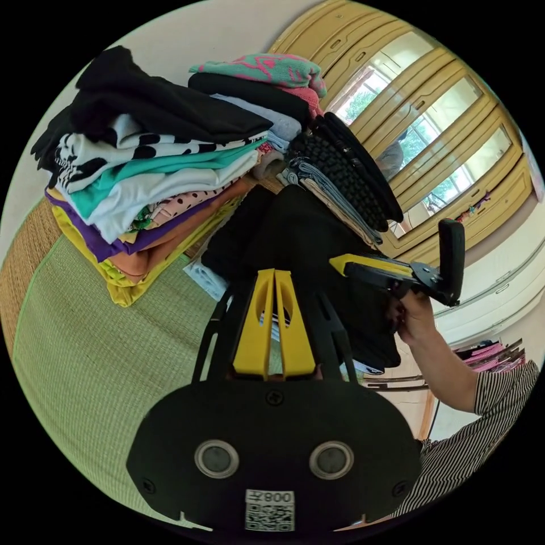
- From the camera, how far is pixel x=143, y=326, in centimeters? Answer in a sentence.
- Measured from the camera, pixel x=143, y=326 is 18.6 centimeters away.
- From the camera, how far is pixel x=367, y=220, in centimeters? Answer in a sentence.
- Measured from the camera, pixel x=367, y=220 is 44.9 centimeters away.
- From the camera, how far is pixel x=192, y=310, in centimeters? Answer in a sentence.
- Measured from the camera, pixel x=192, y=310 is 23.2 centimeters away.
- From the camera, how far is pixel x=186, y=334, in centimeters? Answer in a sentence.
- Measured from the camera, pixel x=186, y=334 is 21.4 centimeters away.
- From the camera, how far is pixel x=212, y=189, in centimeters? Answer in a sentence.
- Measured from the camera, pixel x=212, y=189 is 18.7 centimeters away.
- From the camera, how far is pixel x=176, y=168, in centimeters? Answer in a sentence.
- Measured from the camera, pixel x=176, y=168 is 11.7 centimeters away.
